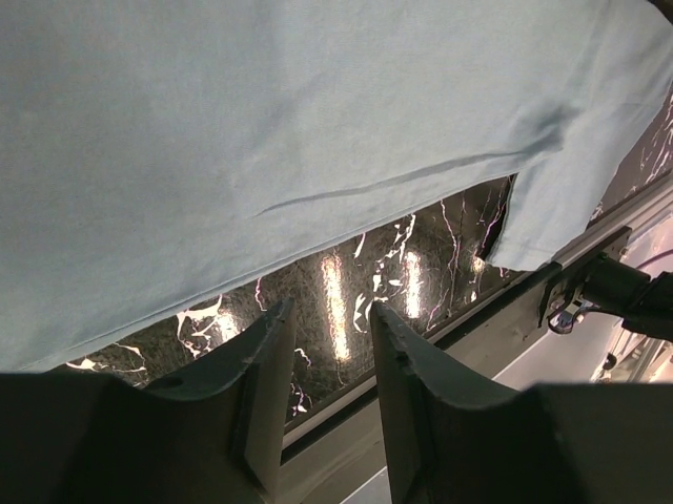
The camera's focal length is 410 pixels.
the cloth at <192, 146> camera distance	0.171 m.
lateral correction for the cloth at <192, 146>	Left 0.059 m.
